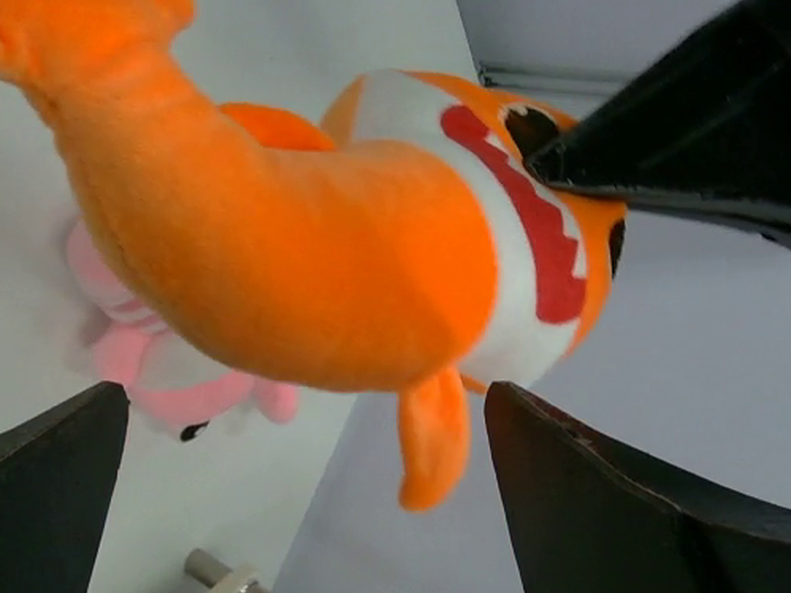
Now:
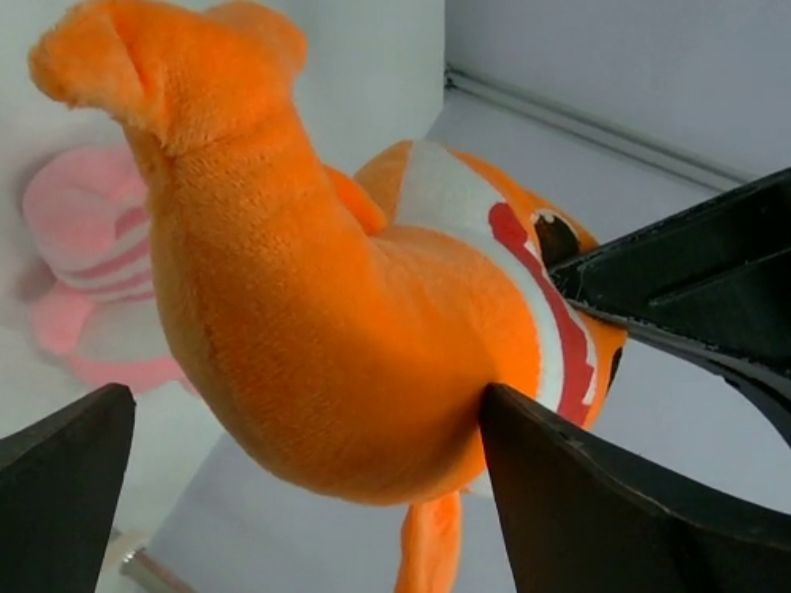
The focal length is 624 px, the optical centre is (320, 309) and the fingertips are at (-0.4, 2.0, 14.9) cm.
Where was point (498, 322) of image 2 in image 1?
[424, 201]
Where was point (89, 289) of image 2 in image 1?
[137, 321]
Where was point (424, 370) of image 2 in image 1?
[324, 243]
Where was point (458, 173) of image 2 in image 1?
[410, 88]
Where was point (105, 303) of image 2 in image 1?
[155, 334]
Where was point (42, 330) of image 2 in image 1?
[104, 368]
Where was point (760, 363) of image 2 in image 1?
[762, 199]
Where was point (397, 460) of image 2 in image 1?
[325, 331]
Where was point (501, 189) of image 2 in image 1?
[459, 93]
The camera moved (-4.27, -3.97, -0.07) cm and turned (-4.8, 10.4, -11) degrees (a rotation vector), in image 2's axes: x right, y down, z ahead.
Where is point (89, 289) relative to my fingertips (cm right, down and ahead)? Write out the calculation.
In image 1: (137, 321)
Lens distortion: small
Corrected for the turn = (137, 321) rotated by (4.8, -10.4, 11) degrees = (11, 218)
Parallax in x = 11 − 89 = -78 px
Pixels from centre = 11 − 320 = -309 px
Depth = (focal length × move right − pixels from centre × move ahead) ÷ parallax = (624 × (-4.27) − (-309) × (-0.07)) ÷ (-78) = (-2664.48 − 21.63) ÷ (-78) = -2686.11 ÷ (-78) = 34.4 cm
Right of the camera = (x − centre x) × depth ÷ focal length = (89 − 320) × 34.4 ÷ 624 = -12.7 cm
Down from the camera = (y − centre y) × depth ÷ focal length = (289 − 309) × 34.4 ÷ 624 = -1.1 cm
Offset = (right, down, depth) − fingertips = (-12.7, -1.1, 34.4) − (-0.4, 2.0, 14.9) = (-12.3, -3.1, 19.5) cm
Between the fingers? no
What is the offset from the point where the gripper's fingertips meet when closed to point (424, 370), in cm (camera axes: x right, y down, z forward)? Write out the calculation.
In image 1: (324, 243)
Lens distortion: small
Corrected for the turn = (324, 243) rotated by (4.8, -10.4, 11) degrees = (228, 179)
Parallax in x = 228 − 424 = -196 px
Pixels from centre = 228 − 320 = -92 px
Depth = (focal length × move right − pixels from centre × move ahead) ÷ parallax = (624 × (-4.27) − (-92) × (-0.07)) ÷ (-196) = (-2664.48 − 6.44) ÷ (-196) = -2670.92 ÷ (-196) = 13.6 cm
Right of the camera = (x − centre x) × depth ÷ focal length = (424 − 320) × 13.6 ÷ 624 = 2.3 cm
Down from the camera = (y − centre y) × depth ÷ focal length = (370 − 309) × 13.6 ÷ 624 = 1.3 cm
Offset = (right, down, depth) − fingertips = (2.3, 1.3, 13.6) − (-0.4, 2.0, 14.9) = (2.7, -0.7, -1.3) cm
Between the fingers? maybe
